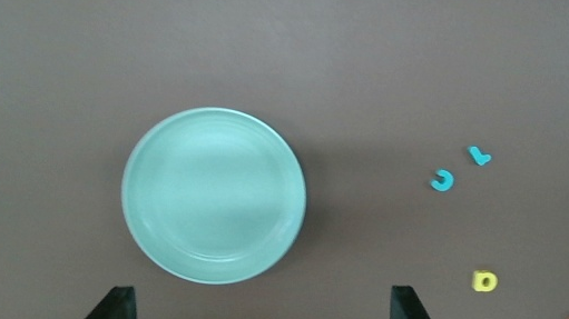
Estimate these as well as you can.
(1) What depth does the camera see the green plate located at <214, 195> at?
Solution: 49.2 centimetres.
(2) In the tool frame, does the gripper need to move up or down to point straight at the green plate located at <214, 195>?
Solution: Down.
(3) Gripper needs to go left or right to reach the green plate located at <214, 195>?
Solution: Left.
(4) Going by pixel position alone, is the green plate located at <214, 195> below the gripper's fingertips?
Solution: No.
